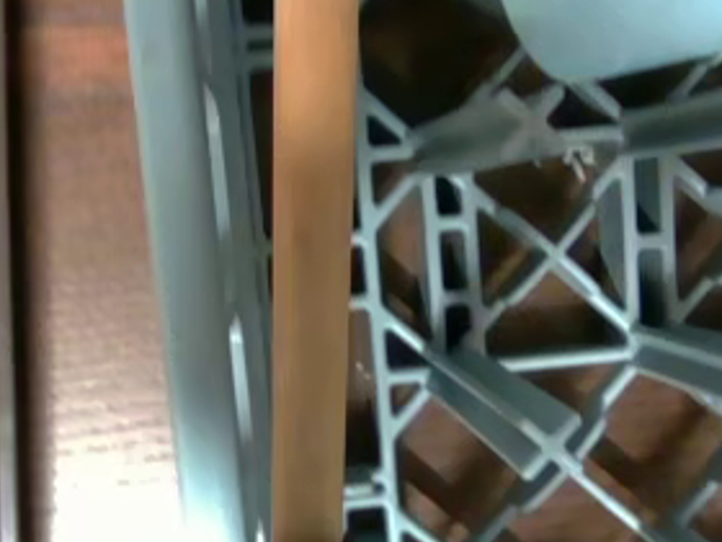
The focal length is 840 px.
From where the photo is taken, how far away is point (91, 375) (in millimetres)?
217

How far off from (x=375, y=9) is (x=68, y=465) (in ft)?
0.469

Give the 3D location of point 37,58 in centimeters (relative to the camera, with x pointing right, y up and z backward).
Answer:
(-8.3, 5.4, -21.1)

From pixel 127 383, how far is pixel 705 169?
0.522 feet

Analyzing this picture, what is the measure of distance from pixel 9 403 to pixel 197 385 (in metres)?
0.116

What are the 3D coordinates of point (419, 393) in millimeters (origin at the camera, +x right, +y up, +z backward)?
(14, -31, -211)

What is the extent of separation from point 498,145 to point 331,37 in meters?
0.066

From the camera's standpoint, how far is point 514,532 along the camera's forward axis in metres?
0.232

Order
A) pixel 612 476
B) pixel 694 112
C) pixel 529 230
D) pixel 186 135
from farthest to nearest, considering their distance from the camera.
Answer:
pixel 612 476 → pixel 529 230 → pixel 694 112 → pixel 186 135

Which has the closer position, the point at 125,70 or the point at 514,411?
the point at 514,411

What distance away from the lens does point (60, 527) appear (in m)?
0.219

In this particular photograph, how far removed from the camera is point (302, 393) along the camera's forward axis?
0.083 m

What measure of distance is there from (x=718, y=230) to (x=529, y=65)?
0.209 ft

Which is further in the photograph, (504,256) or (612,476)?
(612,476)

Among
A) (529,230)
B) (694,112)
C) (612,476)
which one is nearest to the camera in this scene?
(694,112)

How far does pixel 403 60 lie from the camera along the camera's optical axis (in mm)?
215

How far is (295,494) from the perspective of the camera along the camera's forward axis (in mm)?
84

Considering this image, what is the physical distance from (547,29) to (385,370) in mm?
99

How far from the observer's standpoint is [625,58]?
0.147 meters

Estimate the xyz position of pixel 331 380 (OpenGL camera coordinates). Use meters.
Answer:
(-0.003, -0.011, -0.083)

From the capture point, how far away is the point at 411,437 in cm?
22.4

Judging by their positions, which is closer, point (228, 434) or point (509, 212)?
point (228, 434)

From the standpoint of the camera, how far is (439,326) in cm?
21.0
